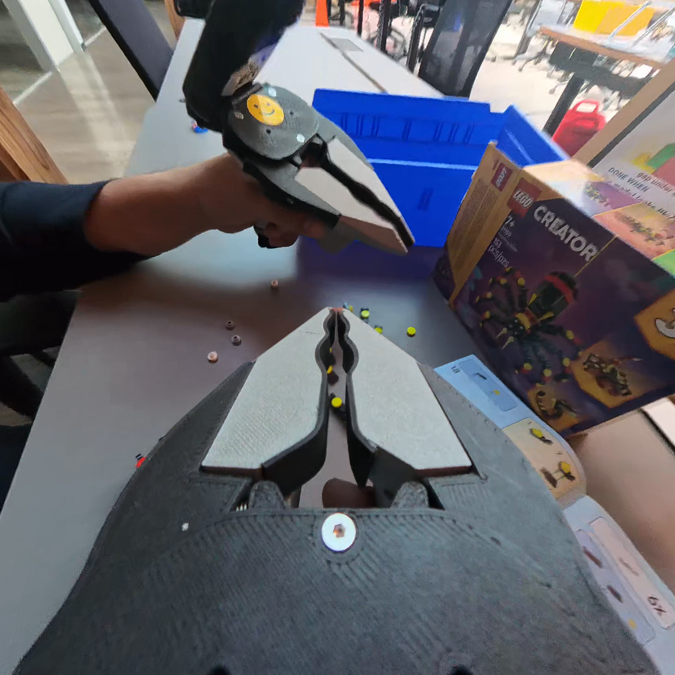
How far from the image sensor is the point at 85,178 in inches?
72.37

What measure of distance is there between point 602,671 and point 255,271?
333 mm

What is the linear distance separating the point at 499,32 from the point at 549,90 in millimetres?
1740

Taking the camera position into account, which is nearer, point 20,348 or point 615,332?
point 615,332

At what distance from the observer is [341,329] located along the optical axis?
0.125 m

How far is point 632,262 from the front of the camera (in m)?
0.147

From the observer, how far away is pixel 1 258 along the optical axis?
0.259 meters

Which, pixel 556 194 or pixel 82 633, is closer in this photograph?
pixel 82 633

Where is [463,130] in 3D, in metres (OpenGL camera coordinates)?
(0.185, 0.304, -0.416)

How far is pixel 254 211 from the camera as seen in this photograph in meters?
0.234

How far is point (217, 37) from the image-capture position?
0.510 ft

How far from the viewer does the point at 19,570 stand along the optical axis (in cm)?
16.5

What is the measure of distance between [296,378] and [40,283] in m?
0.351

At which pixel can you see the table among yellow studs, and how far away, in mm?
(411, 331), 279 mm

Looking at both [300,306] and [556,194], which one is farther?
[300,306]

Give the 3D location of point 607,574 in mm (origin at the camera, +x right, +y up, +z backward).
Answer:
(166, -146, -174)

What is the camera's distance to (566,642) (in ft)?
0.127

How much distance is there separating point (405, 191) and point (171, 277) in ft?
0.877
